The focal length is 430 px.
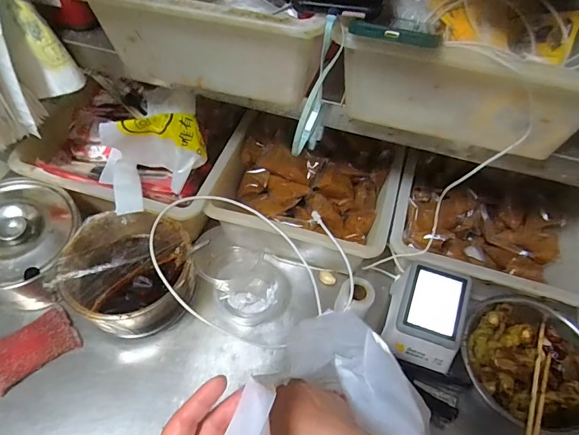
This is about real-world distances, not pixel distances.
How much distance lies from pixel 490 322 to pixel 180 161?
50.7cm

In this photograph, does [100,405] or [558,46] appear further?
[100,405]

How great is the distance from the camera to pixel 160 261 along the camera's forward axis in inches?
23.77

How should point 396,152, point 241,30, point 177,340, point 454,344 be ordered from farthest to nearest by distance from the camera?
point 396,152, point 177,340, point 454,344, point 241,30

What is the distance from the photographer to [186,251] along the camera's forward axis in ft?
2.01

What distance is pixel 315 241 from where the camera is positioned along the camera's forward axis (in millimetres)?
621

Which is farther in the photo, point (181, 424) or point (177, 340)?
point (177, 340)

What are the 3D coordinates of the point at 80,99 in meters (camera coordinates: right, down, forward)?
(-0.364, -0.205, 0.742)

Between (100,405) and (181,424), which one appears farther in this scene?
(100,405)

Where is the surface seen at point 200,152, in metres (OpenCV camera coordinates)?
(-0.132, -0.096, 0.626)

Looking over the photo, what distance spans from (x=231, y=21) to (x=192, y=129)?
212 millimetres

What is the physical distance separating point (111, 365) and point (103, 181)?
0.869 ft

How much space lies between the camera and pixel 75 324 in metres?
0.63

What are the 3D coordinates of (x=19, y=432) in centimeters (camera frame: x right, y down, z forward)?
(-34.9, 27.8, 54.9)

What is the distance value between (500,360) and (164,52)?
1.936ft

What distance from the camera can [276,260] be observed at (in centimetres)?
71.0

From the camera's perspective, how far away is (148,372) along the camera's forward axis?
1.966 feet

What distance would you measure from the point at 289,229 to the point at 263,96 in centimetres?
21.2

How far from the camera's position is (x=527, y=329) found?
0.62m

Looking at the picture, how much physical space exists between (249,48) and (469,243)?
51.9cm

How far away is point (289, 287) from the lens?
2.242 ft

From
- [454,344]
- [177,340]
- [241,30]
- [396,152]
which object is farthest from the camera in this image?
[396,152]

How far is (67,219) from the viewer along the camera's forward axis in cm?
63.3
